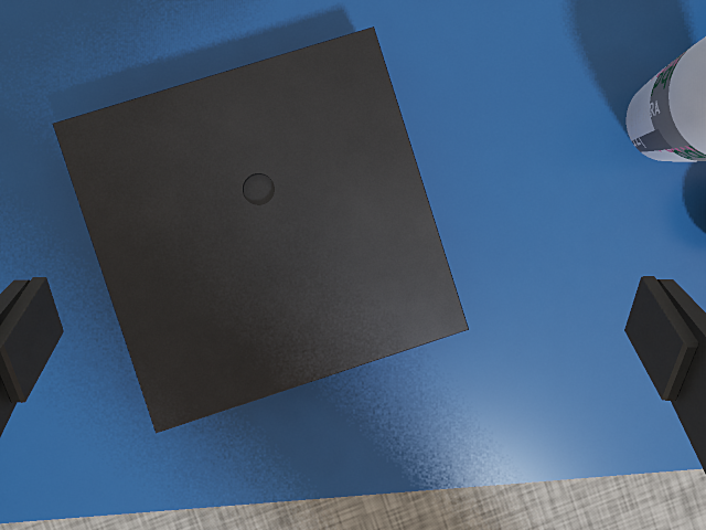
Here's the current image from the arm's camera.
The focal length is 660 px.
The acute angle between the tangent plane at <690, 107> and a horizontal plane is 87 degrees.
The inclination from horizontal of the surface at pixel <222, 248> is 0 degrees.
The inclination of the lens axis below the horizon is 86 degrees.
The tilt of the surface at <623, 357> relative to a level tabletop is 0 degrees.
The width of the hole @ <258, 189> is 15 mm.
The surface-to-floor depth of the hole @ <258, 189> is 5 mm.
